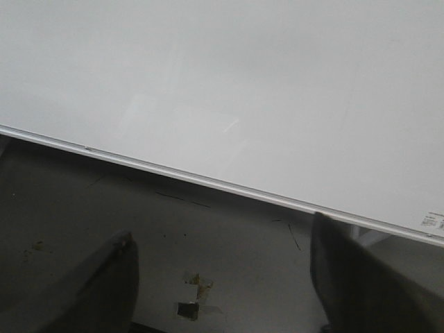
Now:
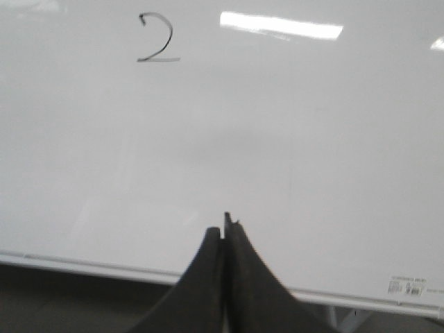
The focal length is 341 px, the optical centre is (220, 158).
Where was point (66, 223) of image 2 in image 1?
[121, 122]
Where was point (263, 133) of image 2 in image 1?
[328, 54]
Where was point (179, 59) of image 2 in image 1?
out of view
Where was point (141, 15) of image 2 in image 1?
out of view
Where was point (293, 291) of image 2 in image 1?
[327, 210]
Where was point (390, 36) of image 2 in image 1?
out of view
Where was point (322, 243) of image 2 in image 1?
[366, 172]
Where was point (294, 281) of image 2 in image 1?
[330, 202]
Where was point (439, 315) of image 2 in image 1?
out of view
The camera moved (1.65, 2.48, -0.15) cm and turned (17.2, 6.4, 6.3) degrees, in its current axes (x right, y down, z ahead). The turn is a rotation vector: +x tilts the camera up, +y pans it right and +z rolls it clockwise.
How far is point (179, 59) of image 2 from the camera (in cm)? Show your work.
Match in image 1: out of view, so can't triangulate
Estimated depth ≈ 40.0 cm
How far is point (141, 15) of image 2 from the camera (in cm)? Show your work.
Match in image 1: out of view, so can't triangulate
Estimated depth ≈ 38.9 cm
